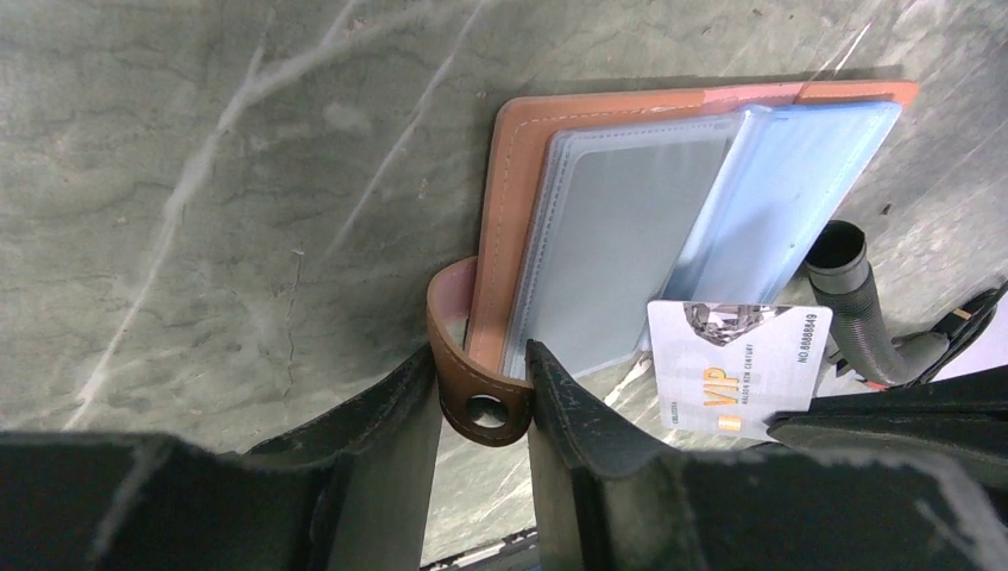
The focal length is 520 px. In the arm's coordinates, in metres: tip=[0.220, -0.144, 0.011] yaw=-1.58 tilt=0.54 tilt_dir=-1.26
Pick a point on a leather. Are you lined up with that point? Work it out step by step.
Leather: pixel (471, 286)
Spot straight below the gripper: (481, 348)
Gap right in the image ≈ -0.001 m
Gap up in the image ≈ 0.024 m
Image right, in the arm's axes = (cos(yaw), sin(yaw)) = (cos(-1.58), sin(-1.58)) = (-0.009, -1.000)
Image up, in the arm's axes = (-sin(yaw), cos(yaw)) = (1.000, -0.009)
Move = gap right * image right + gap up * image up = -0.001 * (-0.009, -1.000) + 0.024 * (1.000, -0.009) = (0.024, 0.001) m
Goal = tip + move = (0.220, -0.144) + (0.024, 0.001) = (0.244, -0.143) m
Length of the move = sqrt(0.024^2 + 0.001^2) = 0.024 m
Lined up (within 0.02 m)? 0.024 >= 0.02, so no
